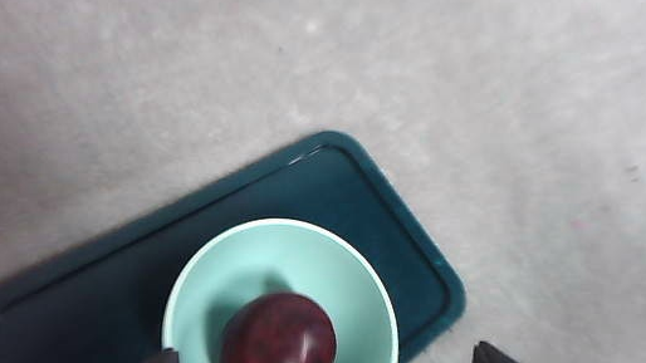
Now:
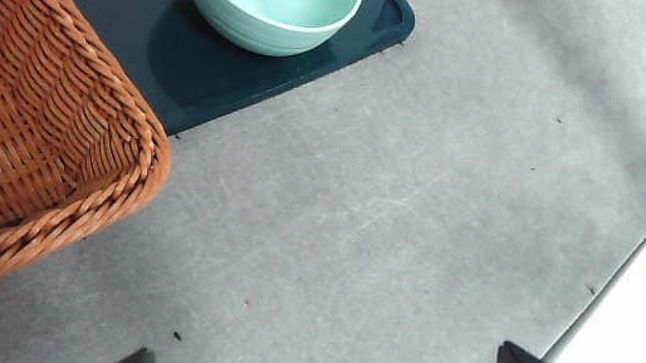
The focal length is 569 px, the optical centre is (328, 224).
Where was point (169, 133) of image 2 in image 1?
out of view
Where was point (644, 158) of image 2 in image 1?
out of view
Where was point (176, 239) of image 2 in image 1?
out of view
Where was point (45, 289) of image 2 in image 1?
out of view
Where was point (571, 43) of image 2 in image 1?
out of view
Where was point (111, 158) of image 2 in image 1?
out of view
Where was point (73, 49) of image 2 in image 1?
out of view
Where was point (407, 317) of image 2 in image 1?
out of view
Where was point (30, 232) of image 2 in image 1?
out of view
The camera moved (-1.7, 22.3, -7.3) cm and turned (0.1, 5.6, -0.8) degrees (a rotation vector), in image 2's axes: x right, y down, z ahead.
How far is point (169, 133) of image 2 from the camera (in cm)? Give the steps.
In image 1: out of view, so can't triangulate
Estimated depth: about 34.4 cm
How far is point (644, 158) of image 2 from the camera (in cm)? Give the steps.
In image 1: out of view, so can't triangulate
Estimated depth: about 55.4 cm
